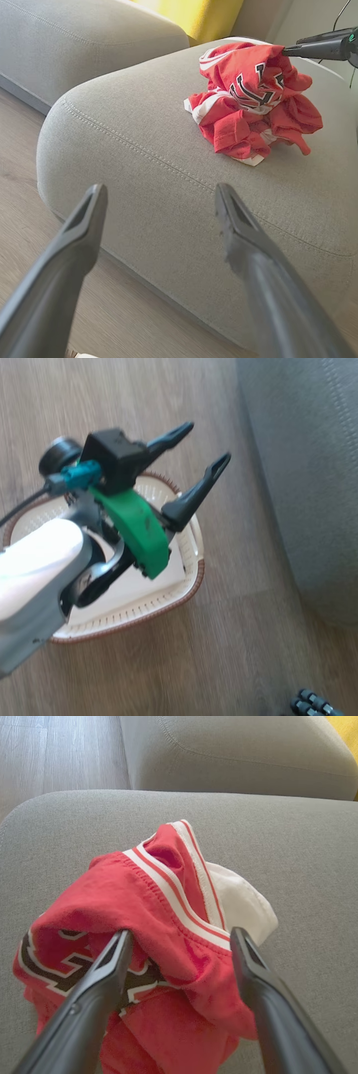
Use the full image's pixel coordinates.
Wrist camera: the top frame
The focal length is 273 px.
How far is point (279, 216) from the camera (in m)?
0.35
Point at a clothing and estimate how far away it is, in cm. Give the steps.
Pixel: (254, 101)
Edge pixels: (191, 115), (303, 91)
Size in the image = √((303 - 191)² + (115 - 91)²) = 115 px
Actual size ≈ 16.1 cm
Distance from the camera = focal length × actual size / size in the image = 273 × 16.1 / 115 = 38.2 cm
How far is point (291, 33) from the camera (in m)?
1.30
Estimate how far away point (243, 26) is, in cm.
123.8
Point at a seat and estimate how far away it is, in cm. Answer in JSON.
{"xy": [148, 134], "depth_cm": 40.9}
